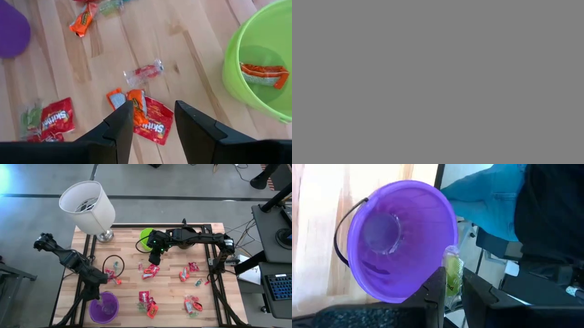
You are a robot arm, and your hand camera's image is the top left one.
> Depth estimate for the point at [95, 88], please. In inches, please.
Depth: 13.1 inches.
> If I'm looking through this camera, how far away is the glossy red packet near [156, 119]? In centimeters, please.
Around 29.7 centimeters.
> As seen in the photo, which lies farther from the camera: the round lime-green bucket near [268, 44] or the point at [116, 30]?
The point at [116, 30] is more distant.
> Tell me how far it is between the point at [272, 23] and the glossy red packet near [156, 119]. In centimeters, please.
That's roughly 23.4 centimeters.
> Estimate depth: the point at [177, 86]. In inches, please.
Maybe 12.1 inches.
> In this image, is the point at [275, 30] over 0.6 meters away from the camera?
No.
